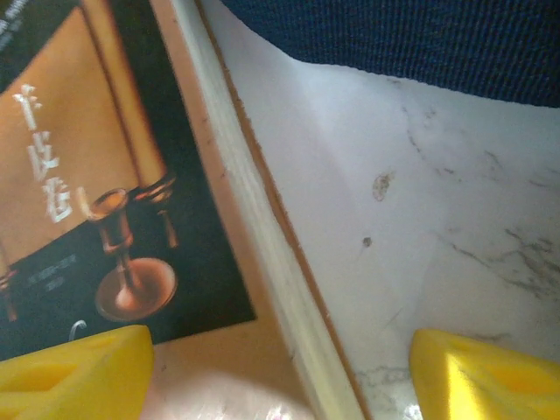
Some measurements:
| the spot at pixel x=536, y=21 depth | 2.7 inches. |
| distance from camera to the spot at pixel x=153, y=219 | 4.1 inches. |
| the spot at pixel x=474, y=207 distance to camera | 3.4 inches. |
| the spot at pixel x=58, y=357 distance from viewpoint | 2.8 inches. |
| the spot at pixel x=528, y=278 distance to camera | 3.2 inches. |
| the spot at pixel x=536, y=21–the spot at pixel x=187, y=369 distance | 4.8 inches. |
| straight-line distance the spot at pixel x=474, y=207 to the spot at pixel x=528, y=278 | 0.8 inches. |
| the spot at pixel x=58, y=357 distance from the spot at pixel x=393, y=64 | 4.1 inches. |
